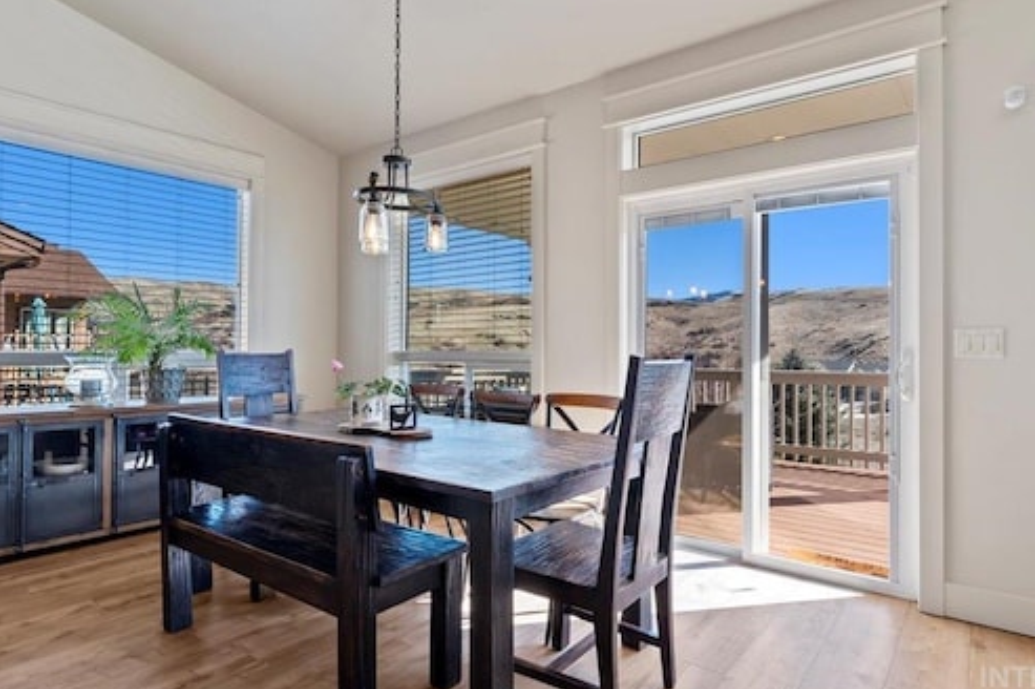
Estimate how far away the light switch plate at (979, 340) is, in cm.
248.0
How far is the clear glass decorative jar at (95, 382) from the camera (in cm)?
359.4
